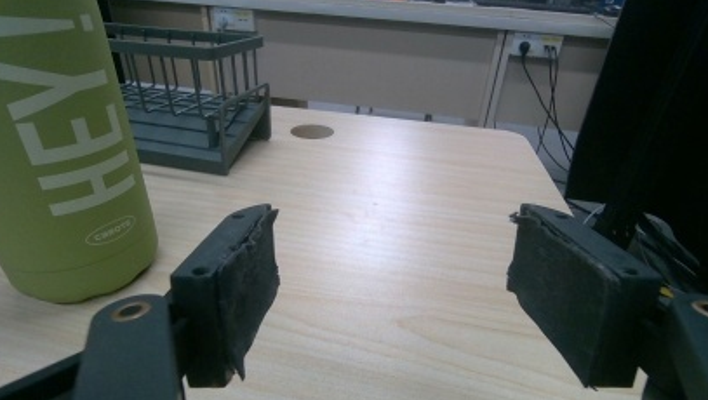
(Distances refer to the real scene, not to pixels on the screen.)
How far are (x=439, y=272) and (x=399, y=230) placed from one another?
49mm

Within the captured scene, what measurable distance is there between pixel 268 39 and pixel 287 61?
0.114 metres

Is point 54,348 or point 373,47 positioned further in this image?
point 373,47

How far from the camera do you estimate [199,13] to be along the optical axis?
1554 mm

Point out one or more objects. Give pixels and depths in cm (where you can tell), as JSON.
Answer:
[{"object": "bottle", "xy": [61, 150], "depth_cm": 15.9}, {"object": "rack", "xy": [188, 98]}]

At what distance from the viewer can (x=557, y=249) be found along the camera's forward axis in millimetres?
80

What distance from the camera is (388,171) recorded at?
35.6 cm

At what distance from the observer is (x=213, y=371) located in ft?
0.235

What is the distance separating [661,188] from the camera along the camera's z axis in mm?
1200

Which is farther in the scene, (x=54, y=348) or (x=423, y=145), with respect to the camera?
(x=423, y=145)

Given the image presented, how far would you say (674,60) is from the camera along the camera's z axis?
1.042 meters

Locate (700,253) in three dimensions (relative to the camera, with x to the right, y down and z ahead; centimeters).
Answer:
(103.4, 15.9, 110.7)

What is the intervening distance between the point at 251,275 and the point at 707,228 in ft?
4.707

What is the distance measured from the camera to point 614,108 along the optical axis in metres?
1.205

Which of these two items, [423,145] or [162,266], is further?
[423,145]

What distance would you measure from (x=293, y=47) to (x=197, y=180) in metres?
1.383

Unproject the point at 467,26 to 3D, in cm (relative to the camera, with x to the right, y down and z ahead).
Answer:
(42.3, -64.8, 140.7)

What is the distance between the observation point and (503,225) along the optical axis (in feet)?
0.934
